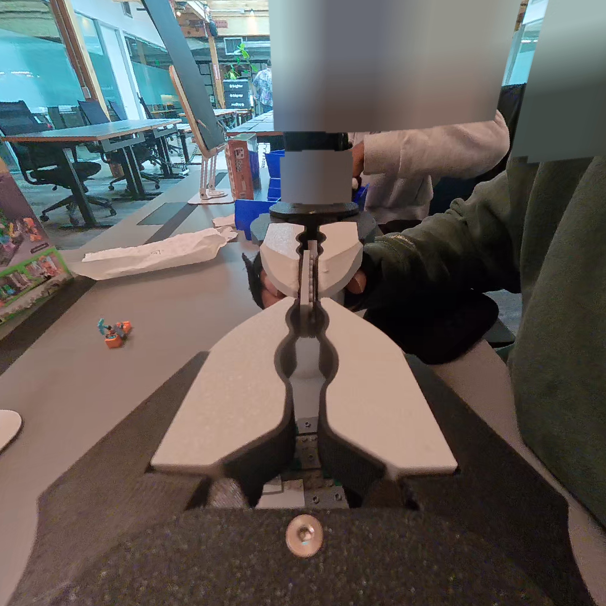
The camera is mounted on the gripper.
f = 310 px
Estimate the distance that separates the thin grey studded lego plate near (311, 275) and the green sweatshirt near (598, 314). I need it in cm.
approx. 20.4 centimeters
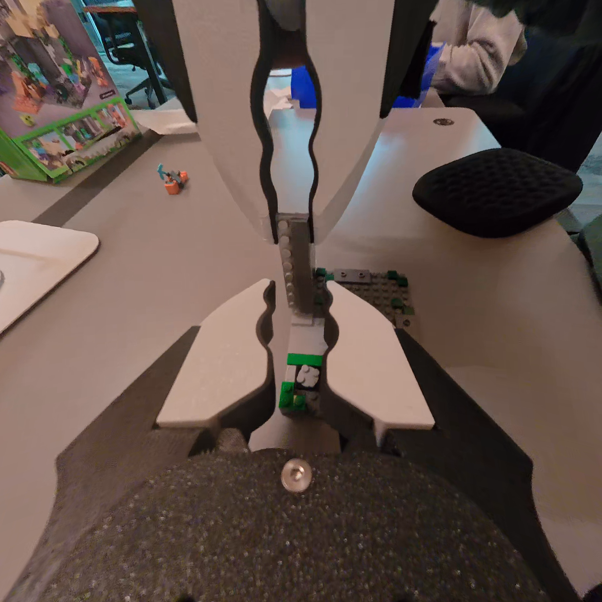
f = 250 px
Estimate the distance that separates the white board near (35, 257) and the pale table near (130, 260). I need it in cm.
approx. 10.2 centimeters
